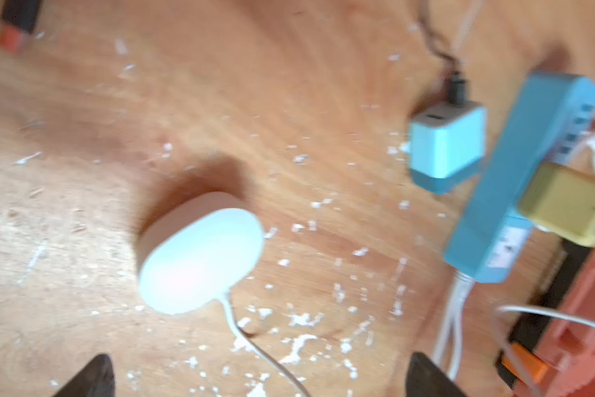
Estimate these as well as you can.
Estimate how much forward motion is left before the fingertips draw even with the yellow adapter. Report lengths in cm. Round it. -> 13 cm more.
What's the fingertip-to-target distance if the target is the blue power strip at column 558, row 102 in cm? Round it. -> roughly 28 cm
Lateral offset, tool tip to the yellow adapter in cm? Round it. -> Estimate: 21 cm right.
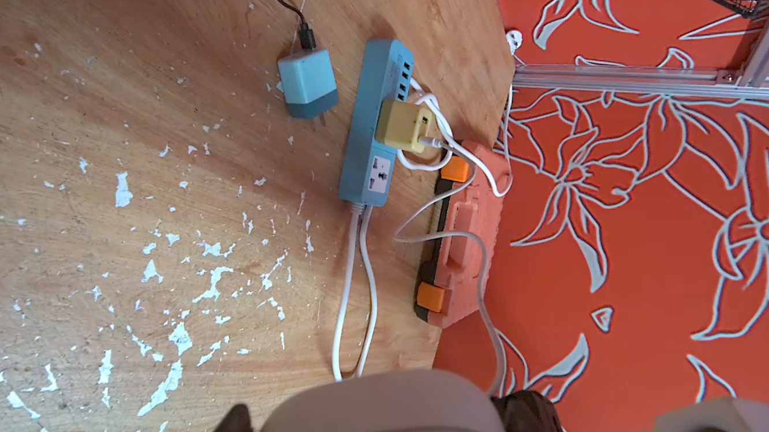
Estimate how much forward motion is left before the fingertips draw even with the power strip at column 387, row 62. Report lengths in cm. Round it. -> 34 cm more.
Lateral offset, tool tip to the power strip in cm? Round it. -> Estimate: 1 cm right.
